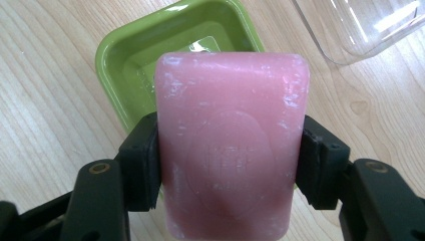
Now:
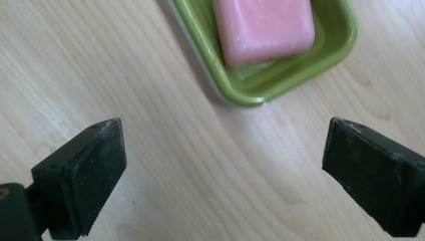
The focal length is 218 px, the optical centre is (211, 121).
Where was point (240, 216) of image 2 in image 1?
out of view
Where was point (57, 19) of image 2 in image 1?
[16, 115]
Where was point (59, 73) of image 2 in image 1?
[9, 169]
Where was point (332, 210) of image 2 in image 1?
out of view
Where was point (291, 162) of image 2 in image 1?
out of view
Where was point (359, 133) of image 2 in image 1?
on the gripper
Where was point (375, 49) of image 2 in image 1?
hidden
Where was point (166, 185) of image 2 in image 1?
out of view
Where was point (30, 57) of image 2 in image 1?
out of view
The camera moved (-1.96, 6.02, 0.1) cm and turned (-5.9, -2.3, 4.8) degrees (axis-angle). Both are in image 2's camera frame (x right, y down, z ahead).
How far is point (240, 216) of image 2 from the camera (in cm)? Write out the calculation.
Match in image 1: out of view, so can't triangulate
Depth ≈ 17.1 cm
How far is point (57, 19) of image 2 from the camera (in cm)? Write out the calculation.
Match in image 1: (16, 115)
Lens distortion: small
Corrected for the turn = (16, 115) rotated by (5.9, 2.3, -4.8) degrees = (30, 109)
Disparity in y = 109 - 19 = 90 px
Pixels from centre = 109 - 121 = -12 px
Depth = (focal length · move down - pixels from centre · move ahead) / disparity = (218 · 6.02 - (-12) · 0.1) / 90 = (1312.36 - (-1.2)) / 90 = 1313.56 / 90 = 14.6 cm
